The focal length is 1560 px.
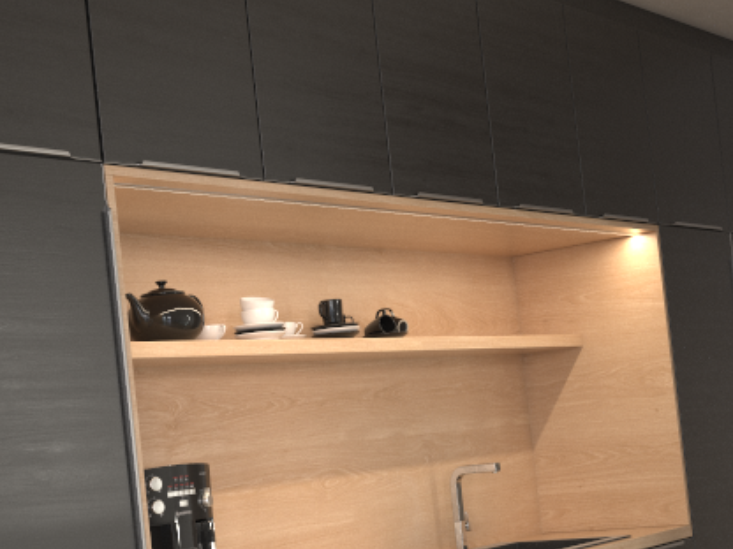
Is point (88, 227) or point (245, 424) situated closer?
point (88, 227)

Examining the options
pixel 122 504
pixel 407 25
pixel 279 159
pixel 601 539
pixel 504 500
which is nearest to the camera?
pixel 122 504

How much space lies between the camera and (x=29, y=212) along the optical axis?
3169mm

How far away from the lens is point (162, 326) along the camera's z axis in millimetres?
3977

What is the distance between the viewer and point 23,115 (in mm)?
3200

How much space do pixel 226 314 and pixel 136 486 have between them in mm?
1252

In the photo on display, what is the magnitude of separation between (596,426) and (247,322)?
1.75m

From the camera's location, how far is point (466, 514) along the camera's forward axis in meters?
5.14

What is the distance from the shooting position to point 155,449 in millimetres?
4170

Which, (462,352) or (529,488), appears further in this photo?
(529,488)

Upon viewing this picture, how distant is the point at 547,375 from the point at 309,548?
142 cm

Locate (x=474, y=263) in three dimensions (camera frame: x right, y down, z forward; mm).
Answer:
(386, -39, 5573)

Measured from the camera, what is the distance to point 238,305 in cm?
453

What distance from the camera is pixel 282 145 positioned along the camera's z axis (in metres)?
3.85

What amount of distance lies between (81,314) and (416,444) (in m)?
2.09

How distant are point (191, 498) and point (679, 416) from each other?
7.71 feet

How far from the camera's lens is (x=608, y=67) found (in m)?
5.31

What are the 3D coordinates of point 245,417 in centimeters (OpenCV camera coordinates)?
(-35, 41, 448)

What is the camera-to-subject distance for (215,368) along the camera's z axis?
174 inches

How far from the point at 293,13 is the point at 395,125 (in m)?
0.46

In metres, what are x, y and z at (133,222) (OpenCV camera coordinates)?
(-0.60, -0.13, 4.05)

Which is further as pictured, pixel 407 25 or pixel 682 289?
pixel 682 289

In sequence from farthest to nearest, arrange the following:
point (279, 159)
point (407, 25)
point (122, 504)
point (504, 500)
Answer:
1. point (504, 500)
2. point (407, 25)
3. point (279, 159)
4. point (122, 504)
